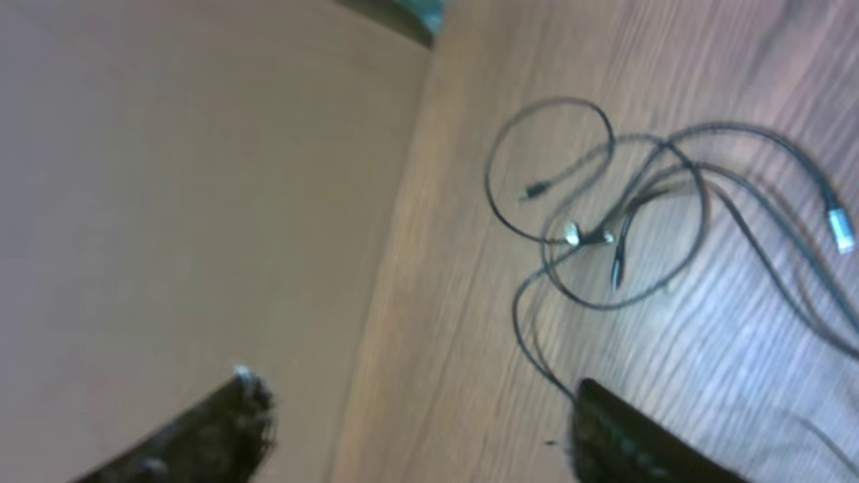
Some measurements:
the small plug seen at column 839, row 222 lateral displacement:
0.29 m to the right.
the small plug seen at column 839, row 222 distance from viewpoint:
0.31 m.
